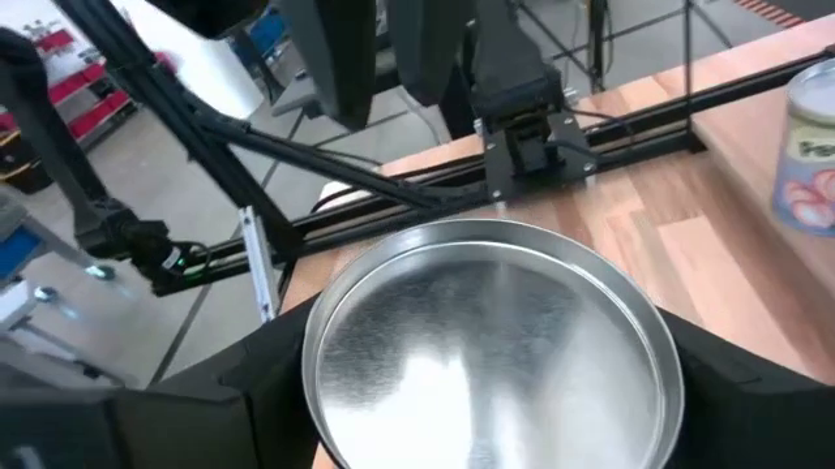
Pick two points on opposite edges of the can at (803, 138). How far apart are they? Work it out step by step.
Real size: about 11.1 cm
Opposite edges: (803, 71), (803, 231)
Apparent size = 231 - 71 = 160 px
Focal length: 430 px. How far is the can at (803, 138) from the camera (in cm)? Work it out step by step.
Depth = focal length * real size / apparent size = 430 * 11.1 / 160 = 29.8 cm
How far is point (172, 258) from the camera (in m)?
0.678
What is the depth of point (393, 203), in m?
0.599
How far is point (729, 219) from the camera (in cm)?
38.6
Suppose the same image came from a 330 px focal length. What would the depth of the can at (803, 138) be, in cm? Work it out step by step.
Depth = focal length * real size / apparent size = 330 * 11.1 / 160 = 22.9 cm
